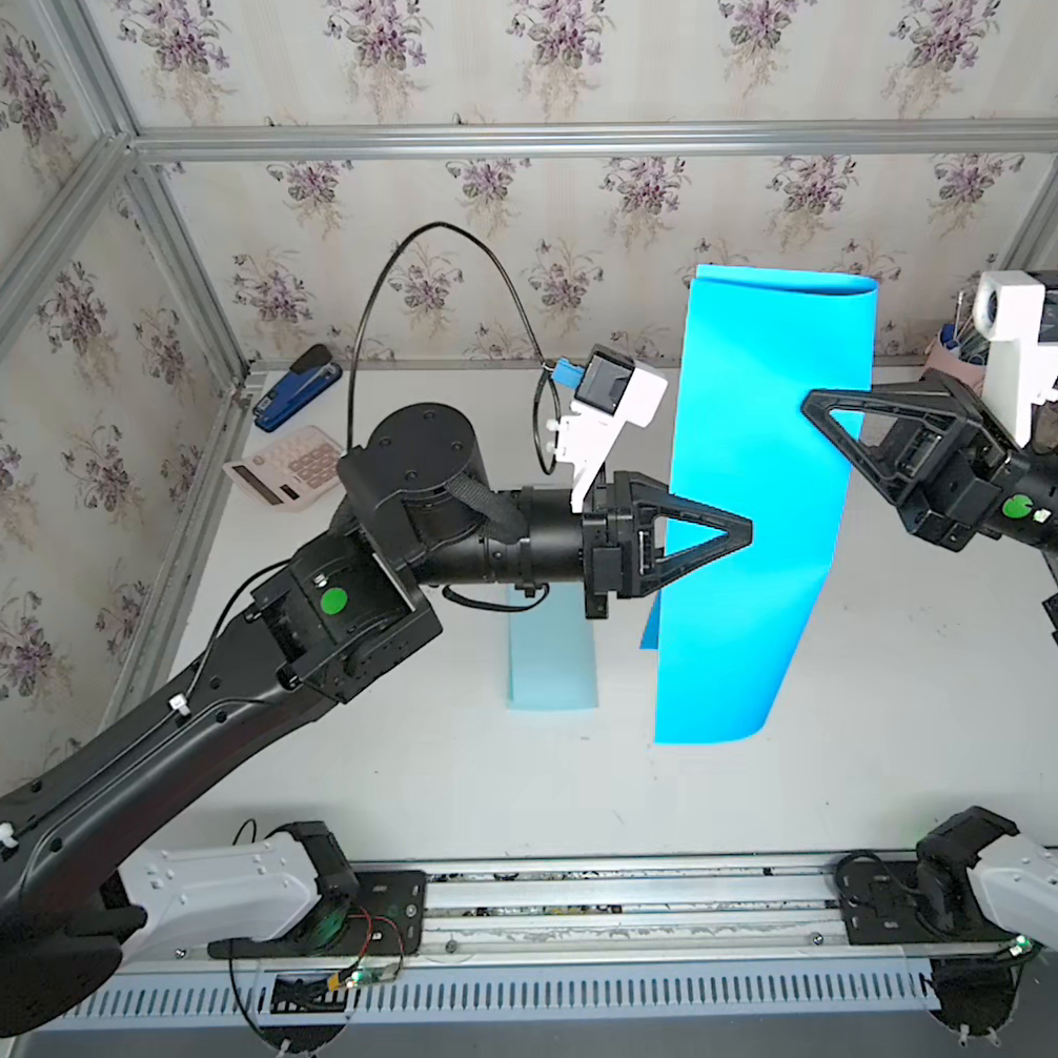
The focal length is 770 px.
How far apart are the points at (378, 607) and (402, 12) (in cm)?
73.8
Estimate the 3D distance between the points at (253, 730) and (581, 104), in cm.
81.9
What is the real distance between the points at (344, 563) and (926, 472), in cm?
32.9
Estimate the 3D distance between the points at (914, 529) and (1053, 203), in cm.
85.4
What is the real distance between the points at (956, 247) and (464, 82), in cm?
73.0
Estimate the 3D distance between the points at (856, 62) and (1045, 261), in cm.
41.3
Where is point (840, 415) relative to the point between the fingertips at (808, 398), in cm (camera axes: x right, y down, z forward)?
1.9, 1.0, 0.2
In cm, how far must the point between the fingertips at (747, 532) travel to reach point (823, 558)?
4.8
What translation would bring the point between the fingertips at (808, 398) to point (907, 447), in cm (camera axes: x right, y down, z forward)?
5.3, 2.8, -0.6
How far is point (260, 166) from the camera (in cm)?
100.2
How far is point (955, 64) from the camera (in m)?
0.934
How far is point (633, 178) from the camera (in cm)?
104.1
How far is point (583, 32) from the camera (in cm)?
89.8
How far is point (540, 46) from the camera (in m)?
0.911
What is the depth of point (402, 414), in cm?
40.7
